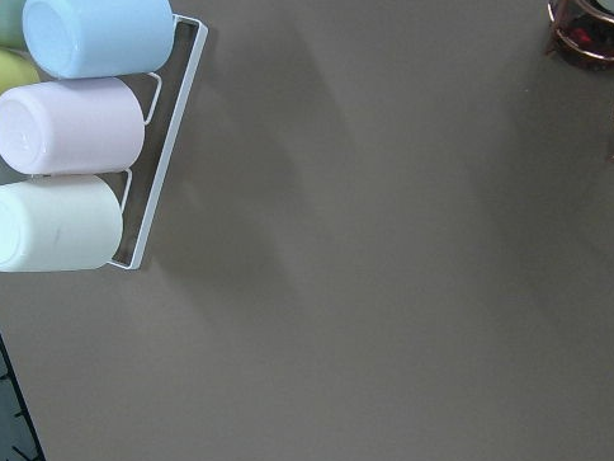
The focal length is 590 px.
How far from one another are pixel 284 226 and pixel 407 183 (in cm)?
10.7

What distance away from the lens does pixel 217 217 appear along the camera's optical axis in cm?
51.5

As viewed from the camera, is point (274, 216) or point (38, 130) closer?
point (38, 130)

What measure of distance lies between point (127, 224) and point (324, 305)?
199 millimetres

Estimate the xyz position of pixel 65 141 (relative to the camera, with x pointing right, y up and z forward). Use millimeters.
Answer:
(-161, 59, 387)

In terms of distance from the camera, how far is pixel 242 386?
501 millimetres

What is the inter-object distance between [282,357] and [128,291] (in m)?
0.158

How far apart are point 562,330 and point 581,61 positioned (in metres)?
0.196

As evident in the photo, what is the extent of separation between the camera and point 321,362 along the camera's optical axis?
483 mm

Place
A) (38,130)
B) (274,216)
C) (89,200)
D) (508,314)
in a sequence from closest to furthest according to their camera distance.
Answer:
(38,130) < (89,200) < (508,314) < (274,216)

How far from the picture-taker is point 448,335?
0.458m

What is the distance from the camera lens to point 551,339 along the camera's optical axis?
43.9cm

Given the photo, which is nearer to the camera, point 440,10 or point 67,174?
point 67,174

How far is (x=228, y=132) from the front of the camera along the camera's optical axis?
1.692 feet

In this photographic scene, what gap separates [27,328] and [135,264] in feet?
0.457

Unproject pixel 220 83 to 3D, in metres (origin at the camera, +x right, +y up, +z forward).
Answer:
(-0.077, 0.130, 0.520)

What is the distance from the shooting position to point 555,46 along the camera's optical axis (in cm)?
43.9

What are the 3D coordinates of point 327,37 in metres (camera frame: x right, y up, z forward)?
(0.017, 0.160, 0.496)

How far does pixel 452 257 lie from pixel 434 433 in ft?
0.448

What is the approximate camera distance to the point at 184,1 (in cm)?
53.3

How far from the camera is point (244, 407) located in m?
0.499

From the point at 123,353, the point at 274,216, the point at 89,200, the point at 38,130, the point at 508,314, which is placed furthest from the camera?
the point at 123,353

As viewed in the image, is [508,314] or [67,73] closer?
[67,73]
